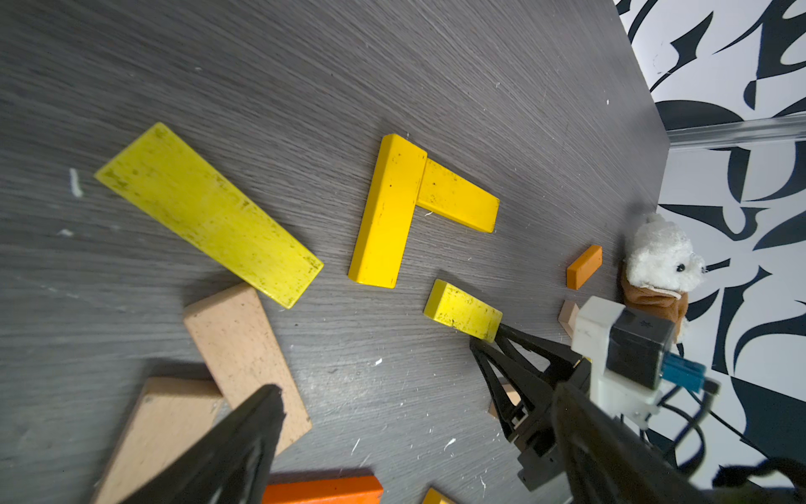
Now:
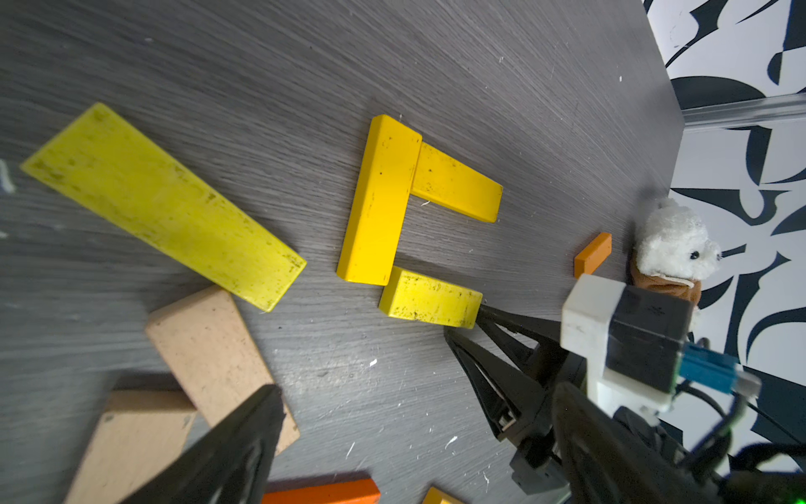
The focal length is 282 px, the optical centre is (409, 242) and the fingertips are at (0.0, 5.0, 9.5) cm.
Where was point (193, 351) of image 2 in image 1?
[223, 342]
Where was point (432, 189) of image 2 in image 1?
[435, 201]
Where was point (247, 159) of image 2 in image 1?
[274, 171]
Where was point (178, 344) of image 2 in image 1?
[211, 334]
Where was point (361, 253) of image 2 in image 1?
[371, 258]
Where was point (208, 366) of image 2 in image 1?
[235, 356]
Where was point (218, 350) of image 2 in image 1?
[245, 342]
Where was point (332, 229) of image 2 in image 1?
[345, 235]
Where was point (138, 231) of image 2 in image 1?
[184, 232]
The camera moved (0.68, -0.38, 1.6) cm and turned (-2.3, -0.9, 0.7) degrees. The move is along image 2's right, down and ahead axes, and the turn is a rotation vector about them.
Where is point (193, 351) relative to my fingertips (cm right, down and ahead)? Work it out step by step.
In image 1: (223, 342)
Lens distortion: small
Without the rotation = (223, 342) rotated by (2.3, 0.9, -0.7) degrees = (233, 331)
Shift in x = 233 - 193 = 40 px
Pixels from centre = 233 - 409 = -176 px
Depth = (focal length · move right - pixels from centre · move ahead) / shift = (282 · 0.68 - (-176) · 1.6) / 40 = (191.76 - (-281.6)) / 40 = 473.36 / 40 = 11.8 cm
Right of the camera ≈ -9.1 cm
Down from the camera ≈ 4.3 cm
Offset = (right, down, depth) - fingertips = (-9.1, 4.3, 11.8) - (0.0, 5.0, 9.5) = (-9.1, -0.7, 2.3) cm
Between the fingers? no
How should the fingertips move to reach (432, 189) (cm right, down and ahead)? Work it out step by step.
In image 1: (435, 201)
Lens distortion: small
Without the rotation = (435, 201) rotated by (2.3, 0.9, -0.7) degrees = (439, 189)
Shift in x = 439 - 432 = 7 px, too small to triangulate
Estimated depth ≈ 18.4 cm
Right of the camera ≈ 1.5 cm
Down from the camera ≈ -3.3 cm
Offset = (right, down, depth) - fingertips = (1.5, -3.3, 18.4) - (0.0, 5.0, 9.5) = (1.5, -8.3, 8.9) cm
Between the fingers? no
